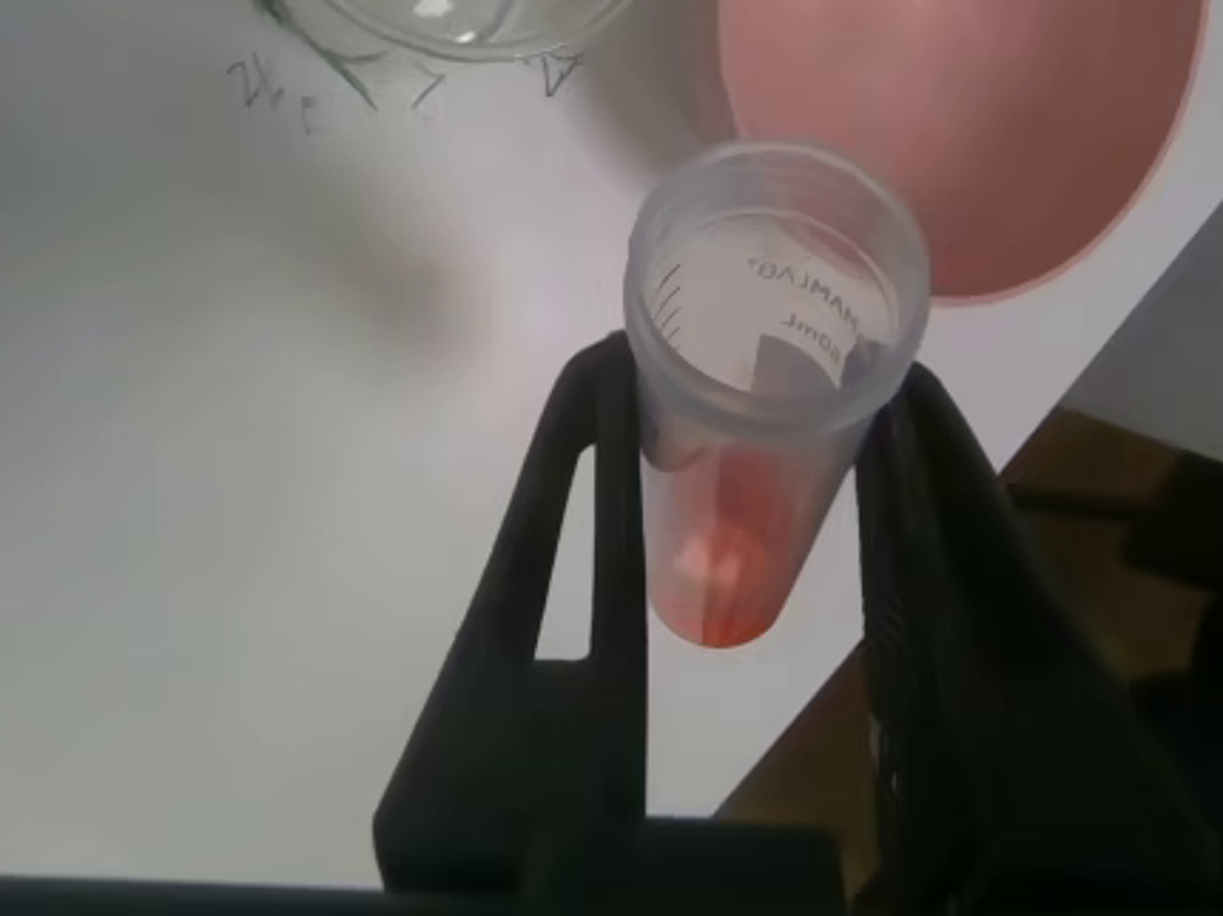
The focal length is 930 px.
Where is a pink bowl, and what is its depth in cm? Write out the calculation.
Pixel: (962, 29)
Edges: (729, 95), (1184, 95)
Size in the image = 1184 - 729 = 455 px
Actual size ≈ 13.0 cm
Distance from the camera = focal length * actual size / size in the image = 930 * 13.0 / 455 = 26.6 cm
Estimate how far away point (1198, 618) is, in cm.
93.5
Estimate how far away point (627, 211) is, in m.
0.29
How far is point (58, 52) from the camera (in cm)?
22.3
